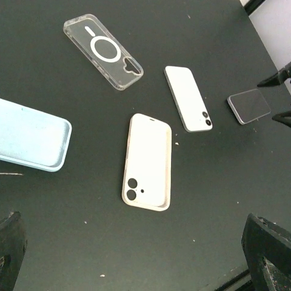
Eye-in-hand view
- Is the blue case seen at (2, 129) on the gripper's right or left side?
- left
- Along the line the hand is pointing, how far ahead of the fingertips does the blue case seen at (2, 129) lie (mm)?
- 200 mm
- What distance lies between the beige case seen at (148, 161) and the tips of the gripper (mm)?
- 281 mm
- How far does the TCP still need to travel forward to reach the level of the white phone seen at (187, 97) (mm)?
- 398 mm
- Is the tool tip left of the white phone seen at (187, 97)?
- yes
